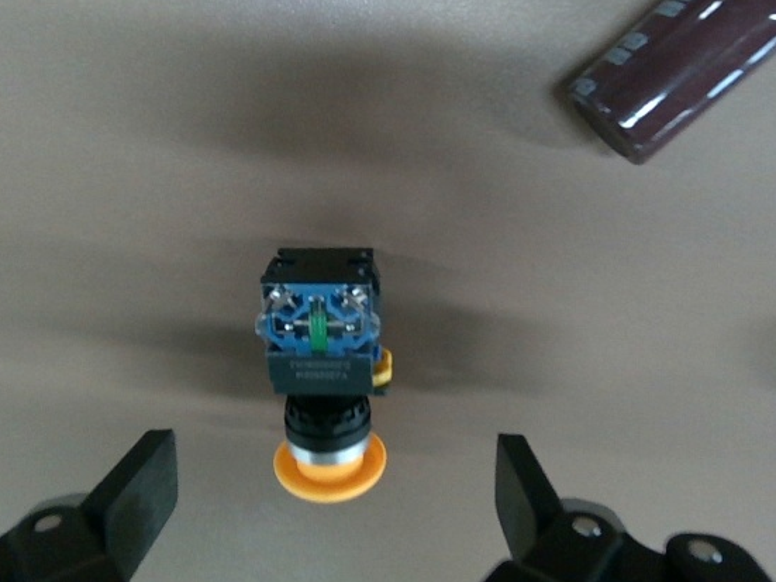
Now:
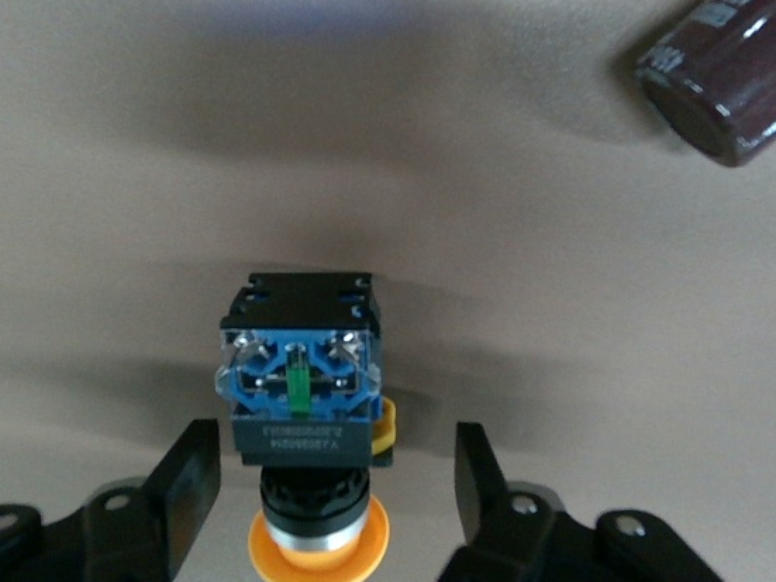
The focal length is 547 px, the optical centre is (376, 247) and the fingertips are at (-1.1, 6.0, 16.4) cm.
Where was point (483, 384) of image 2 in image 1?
[463, 338]
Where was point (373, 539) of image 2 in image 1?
[373, 461]
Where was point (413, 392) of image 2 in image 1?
[407, 344]
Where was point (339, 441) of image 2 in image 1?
[348, 373]
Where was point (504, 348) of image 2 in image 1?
[479, 309]
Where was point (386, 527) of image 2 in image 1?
[383, 453]
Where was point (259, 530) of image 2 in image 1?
[283, 449]
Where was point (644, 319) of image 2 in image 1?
[588, 286]
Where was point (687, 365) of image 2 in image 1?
[627, 324]
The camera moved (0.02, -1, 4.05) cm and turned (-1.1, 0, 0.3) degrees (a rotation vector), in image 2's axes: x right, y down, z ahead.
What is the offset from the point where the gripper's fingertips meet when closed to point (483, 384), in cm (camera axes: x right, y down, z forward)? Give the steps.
Same point in image 1: (463, 338)
Lens distortion: small
Corrected for the turn = (463, 338) rotated by (1.1, 0, -0.3) degrees = (463, 327)
Parallax in y = 327 - 384 = -57 px
Pixels from centre = 327 - 247 = 80 px
Depth = (focal length × move down - pixels from centre × move ahead) / parallax = (547 × (-1) - 80 × 4.05) / (-57) = (-547 - 324) / (-57) = -871 / (-57) = 15.3 cm
Right of the camera = (x - centre x) × depth / focal length = (483 - 376) × 15.3 / 547 = 3.0 cm
Down from the camera = (y - centre y) × depth / focal length = (384 - 247) × 15.3 / 547 = 3.8 cm
Offset = (right, down, depth) - fingertips = (3.0, 3.8, 15.3) - (-1.1, 6.0, 16.4) = (4.1, -2.2, -1.1) cm
If I closed now, would that point be between the fingertips? no
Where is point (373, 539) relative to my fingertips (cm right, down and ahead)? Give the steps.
Same point in image 1: (373, 461)
Lens distortion: small
Corrected for the turn = (373, 461) rotated by (1.1, 0, -0.3) degrees = (374, 449)
Parallax in y = 449 - 539 = -90 px
Pixels from centre = 449 - 247 = 202 px
Depth = (focal length × move down - pixels from centre × move ahead) / parallax = (547 × (-1) - 202 × 4.05) / (-90) = (-547 - 818.1) / (-90) = -1365.1 / (-90) = 15.2 cm
Right of the camera = (x - centre x) × depth / focal length = (373 - 376) × 15.2 / 547 = -0.1 cm
Down from the camera = (y - centre y) × depth / focal length = (539 - 247) × 15.2 / 547 = 8.1 cm
Offset = (right, down, depth) - fingertips = (-0.1, 8.1, 15.2) - (-1.1, 6.0, 16.4) = (1.0, 2.1, -1.2) cm
If I closed now, would that point be between the fingertips? no
